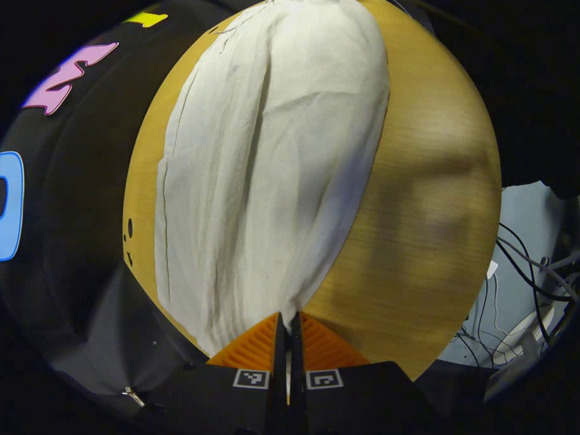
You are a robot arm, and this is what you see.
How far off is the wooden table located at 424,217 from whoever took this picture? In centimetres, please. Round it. 10 centimetres
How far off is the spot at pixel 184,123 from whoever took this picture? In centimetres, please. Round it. 26 centimetres
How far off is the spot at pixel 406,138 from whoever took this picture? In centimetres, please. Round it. 11 centimetres
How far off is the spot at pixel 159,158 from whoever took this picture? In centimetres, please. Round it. 32 centimetres
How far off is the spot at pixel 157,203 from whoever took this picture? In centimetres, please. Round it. 29 centimetres
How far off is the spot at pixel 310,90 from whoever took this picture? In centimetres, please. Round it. 14 centimetres
